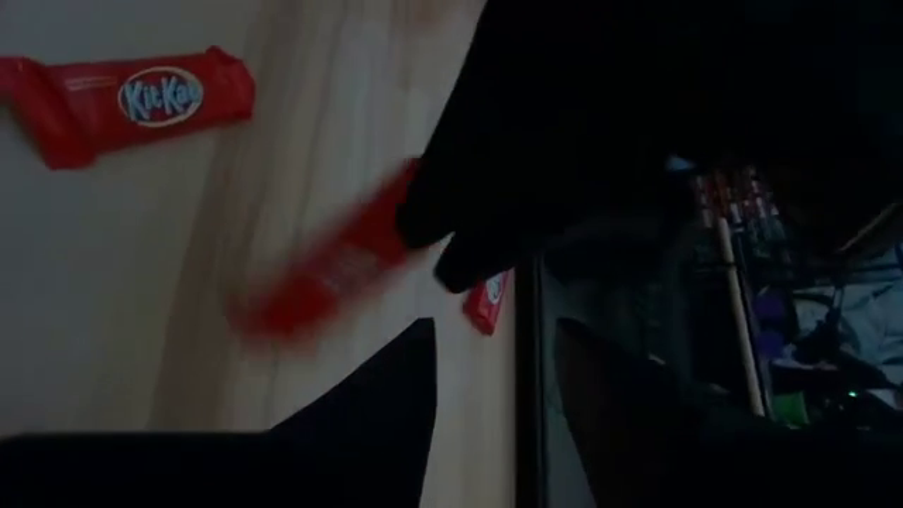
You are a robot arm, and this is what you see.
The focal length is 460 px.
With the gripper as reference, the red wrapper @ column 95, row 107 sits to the left.
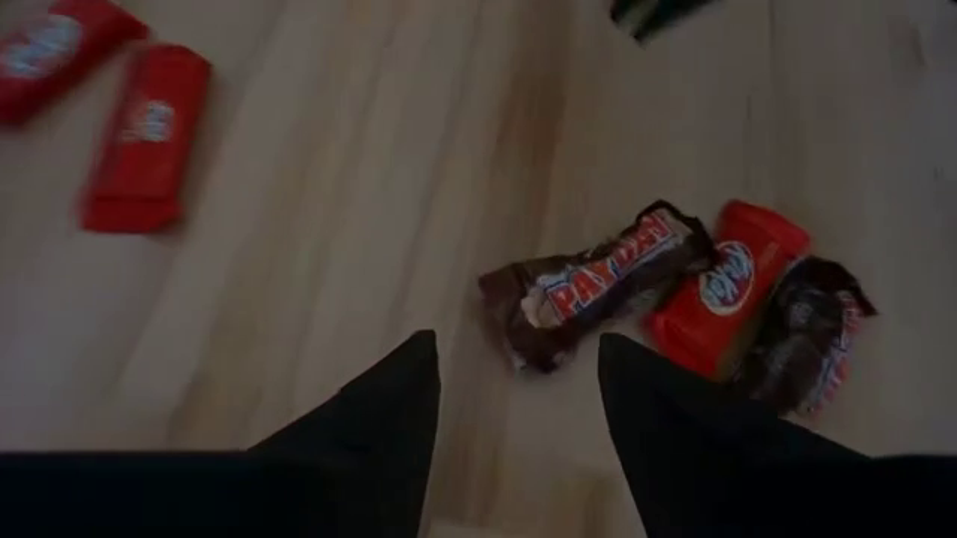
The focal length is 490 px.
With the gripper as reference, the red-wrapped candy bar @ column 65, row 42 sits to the left.
